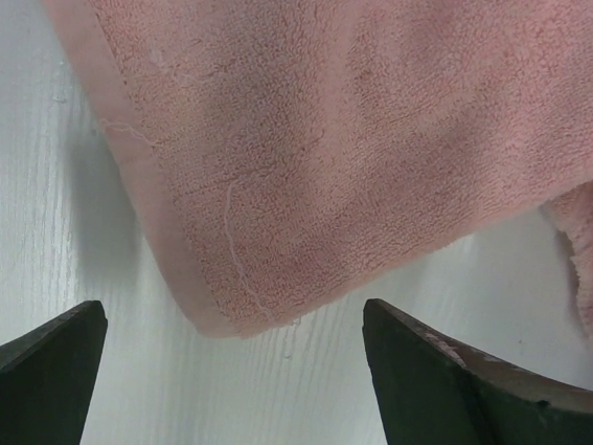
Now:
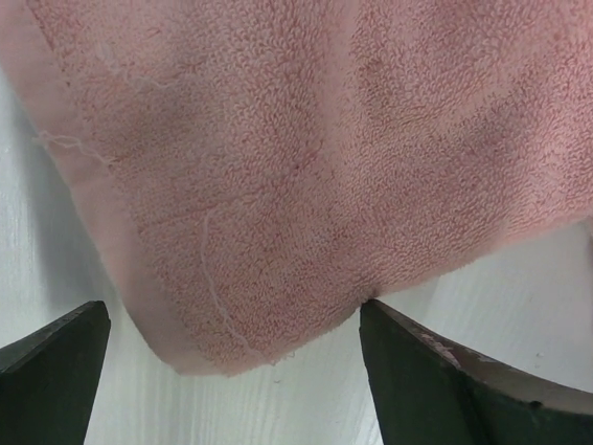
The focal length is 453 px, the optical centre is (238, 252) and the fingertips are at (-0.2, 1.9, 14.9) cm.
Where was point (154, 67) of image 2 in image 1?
[195, 68]
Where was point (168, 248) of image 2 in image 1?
[197, 213]
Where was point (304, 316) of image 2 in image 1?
[309, 282]
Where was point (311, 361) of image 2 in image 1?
[317, 338]
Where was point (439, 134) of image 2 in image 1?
[420, 131]
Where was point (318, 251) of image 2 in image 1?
[322, 227]
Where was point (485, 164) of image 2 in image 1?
[458, 155]
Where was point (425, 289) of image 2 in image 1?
[416, 274]
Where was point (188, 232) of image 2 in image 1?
[214, 200]
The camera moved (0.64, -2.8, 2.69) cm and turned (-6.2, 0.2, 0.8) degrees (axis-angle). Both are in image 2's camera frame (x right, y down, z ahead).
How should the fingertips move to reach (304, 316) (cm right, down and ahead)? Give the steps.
In image 1: (309, 282)
Lens distortion: small
Without the rotation = (309, 282) rotated by (6.2, -0.2, -0.8) degrees = (307, 232)
Disparity in y = 232 - 316 = -84 px
Pixels from centre = 232 - 252 = -20 px
Depth = (focal length * move down - pixels from centre * move ahead) / disparity = (453 * (-2.8) - (-20) * 2.69) / (-84) = (-1268.4 - (-53.8)) / (-84) = -1214.6 / (-84) = 14.5 cm
Right of the camera = (x - centre x) * depth / focal length = (304 - 238) * 14.5 / 453 = 2.1 cm
Down from the camera = (y - centre y) * depth / focal length = (316 - 252) * 14.5 / 453 = 2.0 cm
Offset = (right, down, depth) - fingertips = (2.1, 2.0, 14.5) - (-0.2, 1.9, 14.9) = (2.3, 0.1, -0.4) cm
Would the fingertips close on that exact spot? maybe
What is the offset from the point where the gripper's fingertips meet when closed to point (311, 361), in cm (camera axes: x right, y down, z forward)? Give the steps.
In image 1: (317, 338)
Lens distortion: small
Without the rotation = (317, 338) rotated by (6.2, -0.2, -0.8) degrees = (315, 287)
Disparity in y = 287 - 361 = -74 px
Pixels from centre = 287 - 252 = 35 px
Depth = (focal length * move down - pixels from centre * move ahead) / disparity = (453 * (-2.8) - 35 * 2.69) / (-74) = (-1268.4 - 94.15) / (-74) = -1362.55 / (-74) = 18.4 cm
Right of the camera = (x - centre x) * depth / focal length = (311 - 238) * 18.4 / 453 = 3.0 cm
Down from the camera = (y - centre y) * depth / focal length = (361 - 252) * 18.4 / 453 = 4.4 cm
Offset = (right, down, depth) - fingertips = (3.0, 4.4, 18.4) - (-0.2, 1.9, 14.9) = (3.2, 2.5, 3.5) cm
Would the fingertips close on that exact spot? no
